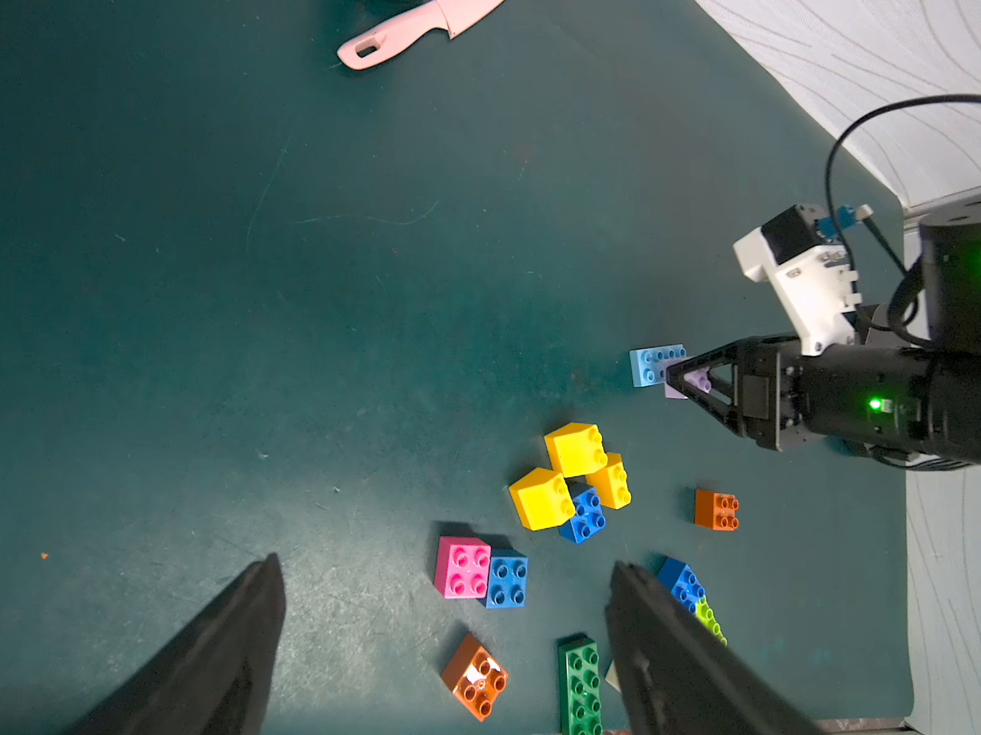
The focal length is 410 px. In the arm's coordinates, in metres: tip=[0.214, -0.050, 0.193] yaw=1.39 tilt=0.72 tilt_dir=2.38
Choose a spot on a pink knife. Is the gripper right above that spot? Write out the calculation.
Pink knife: at (394, 31)
Where the gripper would land: (323, 478)
Offset right in the picture: about 0.037 m
Offset up in the picture: about 0.291 m
Picture right, in the arm's axes = (cos(yaw), sin(yaw)) = (cos(1.39), sin(1.39)) = (0.180, 0.984)
Picture up, in the arm's axes = (-sin(yaw), cos(yaw)) = (-0.984, 0.180)
Move = offset right * picture right + offset up * picture up = 0.037 * (0.180, 0.984) + 0.291 * (-0.984, 0.180) = (-0.280, 0.089) m
Goal = tip + move = (0.214, -0.050) + (-0.280, 0.089) = (-0.066, 0.039) m
Length of the move = sqrt((-0.280)^2 + 0.089^2) = 0.294 m
Lined up (within 0.02 m)? 0.294 >= 0.02, so no
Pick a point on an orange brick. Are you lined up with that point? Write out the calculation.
Orange brick: at (472, 677)
Where the gripper would land: (323, 478)
Offset right in the picture: about 0.096 m
Offset up in the picture: about -0.124 m
Picture right, in the arm's axes = (cos(yaw), sin(yaw)) = (cos(1.39), sin(1.39)) = (0.180, 0.984)
Picture up, in the arm's axes = (-sin(yaw), cos(yaw)) = (-0.984, 0.180)
Move = offset right * picture right + offset up * picture up = 0.096 * (0.180, 0.984) + (-0.124) * (-0.984, 0.180) = (0.139, 0.072) m
Goal = tip + move = (0.214, -0.050) + (0.139, 0.072) = (0.353, 0.022) m
Length of the move = sqrt(0.139^2 + 0.072^2) = 0.157 m
Lined up (within 0.02 m)? 0.157 >= 0.02, so no
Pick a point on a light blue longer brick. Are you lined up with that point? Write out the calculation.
Light blue longer brick: at (648, 358)
Where the gripper would land: (323, 478)
Offset right in the picture: about 0.279 m
Offset up in the picture: about 0.082 m
Picture right, in the arm's axes = (cos(yaw), sin(yaw)) = (cos(1.39), sin(1.39)) = (0.180, 0.984)
Picture up, in the arm's axes = (-sin(yaw), cos(yaw)) = (-0.984, 0.180)
Move = offset right * picture right + offset up * picture up = 0.279 * (0.180, 0.984) + 0.082 * (-0.984, 0.180) = (-0.030, 0.289) m
Goal = tip + move = (0.214, -0.050) + (-0.030, 0.289) = (0.184, 0.239) m
Length of the move = sqrt((-0.030)^2 + 0.289^2) = 0.291 m
Lined up (within 0.02 m)? 0.291 >= 0.02, so no
